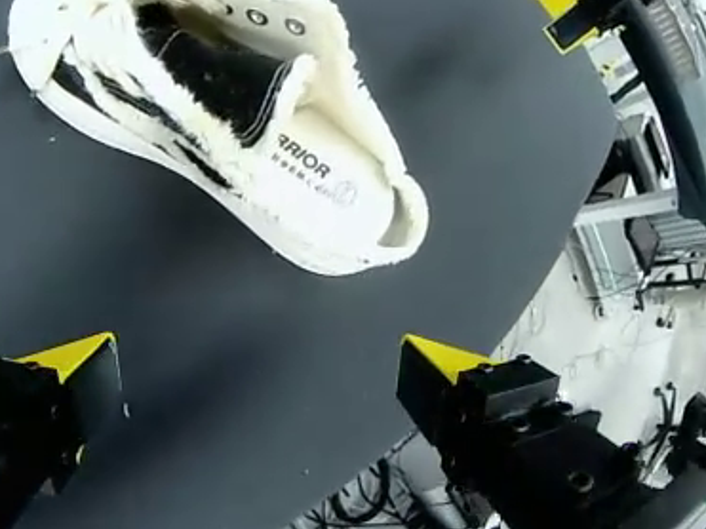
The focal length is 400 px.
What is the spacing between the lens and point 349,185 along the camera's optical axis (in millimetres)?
199

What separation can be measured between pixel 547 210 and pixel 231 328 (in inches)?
11.56

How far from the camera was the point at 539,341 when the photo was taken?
1.515 metres

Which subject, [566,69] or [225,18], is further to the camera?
[566,69]

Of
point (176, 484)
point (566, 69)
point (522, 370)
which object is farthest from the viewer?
point (566, 69)

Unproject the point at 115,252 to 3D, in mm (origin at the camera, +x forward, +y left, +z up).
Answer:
(187, 125, 3)

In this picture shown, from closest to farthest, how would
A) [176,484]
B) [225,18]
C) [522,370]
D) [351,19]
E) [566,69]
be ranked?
[522,370], [225,18], [176,484], [351,19], [566,69]

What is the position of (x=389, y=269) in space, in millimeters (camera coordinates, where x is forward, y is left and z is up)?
(263, -24, -3)

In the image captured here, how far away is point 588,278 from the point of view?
5.301ft

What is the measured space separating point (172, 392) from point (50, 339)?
74 millimetres

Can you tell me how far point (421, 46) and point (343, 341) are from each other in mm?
230

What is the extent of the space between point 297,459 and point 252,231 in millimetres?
147

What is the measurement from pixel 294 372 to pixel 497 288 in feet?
0.571

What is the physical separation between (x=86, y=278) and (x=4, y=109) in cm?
11.5

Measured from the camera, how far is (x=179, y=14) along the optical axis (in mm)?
142

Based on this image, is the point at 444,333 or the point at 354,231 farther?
the point at 444,333

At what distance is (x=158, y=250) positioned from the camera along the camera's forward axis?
0.198 metres

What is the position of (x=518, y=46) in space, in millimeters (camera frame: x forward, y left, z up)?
(349, -184, 211)

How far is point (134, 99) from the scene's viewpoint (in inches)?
5.26

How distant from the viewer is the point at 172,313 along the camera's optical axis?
0.201 m

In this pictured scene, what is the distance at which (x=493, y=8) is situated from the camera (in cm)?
33.8

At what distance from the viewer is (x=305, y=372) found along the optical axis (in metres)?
0.236

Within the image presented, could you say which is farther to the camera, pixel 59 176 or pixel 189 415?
pixel 189 415
